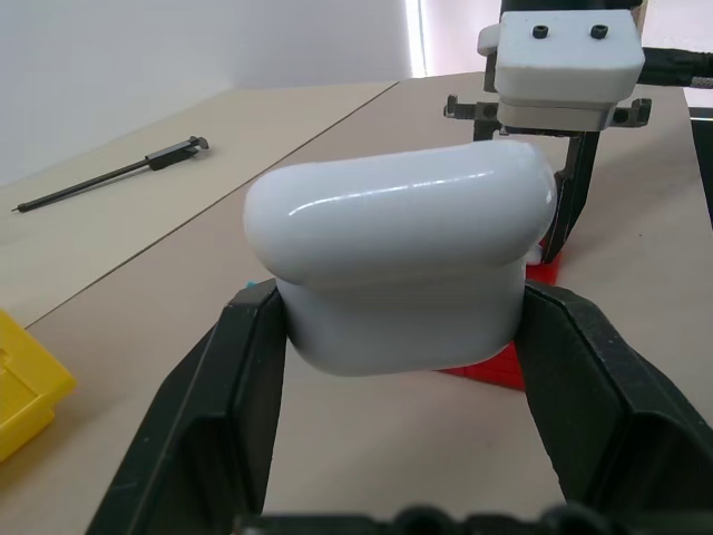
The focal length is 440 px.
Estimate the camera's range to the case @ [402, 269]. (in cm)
around 7.1 centimeters
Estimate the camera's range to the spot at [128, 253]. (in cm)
around 34.9 centimeters
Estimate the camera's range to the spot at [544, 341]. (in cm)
around 8.2 centimeters
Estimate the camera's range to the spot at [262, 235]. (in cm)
around 7.0 centimeters
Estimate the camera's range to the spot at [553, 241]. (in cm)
around 23.7 centimeters
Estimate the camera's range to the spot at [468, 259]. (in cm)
around 7.0 centimeters
